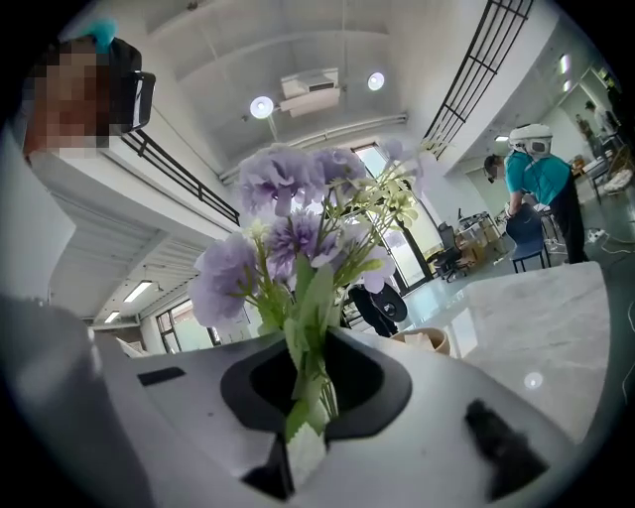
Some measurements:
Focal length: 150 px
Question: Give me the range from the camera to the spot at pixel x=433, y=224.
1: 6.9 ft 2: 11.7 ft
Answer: 2

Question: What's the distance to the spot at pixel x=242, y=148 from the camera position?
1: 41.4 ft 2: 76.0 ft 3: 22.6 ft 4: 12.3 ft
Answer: 4

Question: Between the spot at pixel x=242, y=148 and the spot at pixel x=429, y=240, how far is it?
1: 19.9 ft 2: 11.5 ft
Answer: 1

